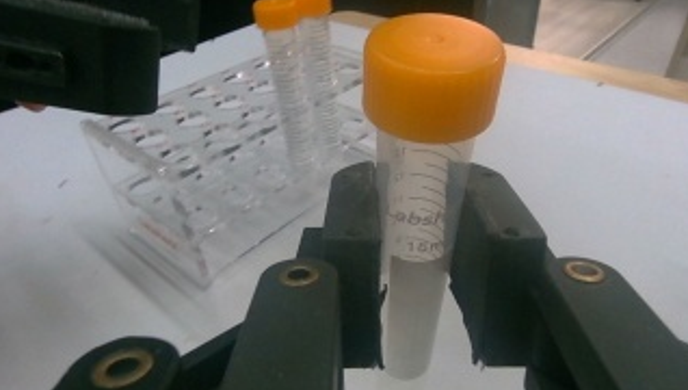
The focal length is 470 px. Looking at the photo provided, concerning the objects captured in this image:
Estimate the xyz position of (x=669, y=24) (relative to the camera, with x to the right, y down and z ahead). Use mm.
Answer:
(1821, -953, 2506)

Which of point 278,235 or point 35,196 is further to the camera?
point 35,196

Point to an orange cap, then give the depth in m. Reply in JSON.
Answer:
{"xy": [431, 79], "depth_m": 0.057}

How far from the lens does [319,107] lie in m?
0.276

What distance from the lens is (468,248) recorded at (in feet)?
0.268

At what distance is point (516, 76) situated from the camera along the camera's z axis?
43.3 centimetres

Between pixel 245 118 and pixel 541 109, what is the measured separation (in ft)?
0.823

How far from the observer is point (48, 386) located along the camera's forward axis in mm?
215

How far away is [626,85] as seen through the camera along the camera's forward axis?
451mm

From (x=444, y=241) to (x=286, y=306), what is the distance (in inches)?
1.25

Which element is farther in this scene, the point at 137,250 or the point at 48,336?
the point at 137,250

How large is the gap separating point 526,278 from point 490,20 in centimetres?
174.3

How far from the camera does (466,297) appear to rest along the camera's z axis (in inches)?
3.31

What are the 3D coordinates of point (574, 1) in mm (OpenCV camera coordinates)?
(1483, -1247, 2938)

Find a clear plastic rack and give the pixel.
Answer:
[191,185]

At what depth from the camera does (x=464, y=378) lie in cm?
19.8

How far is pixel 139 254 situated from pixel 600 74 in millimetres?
461

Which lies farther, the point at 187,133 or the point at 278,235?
the point at 278,235

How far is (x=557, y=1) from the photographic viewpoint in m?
2.951
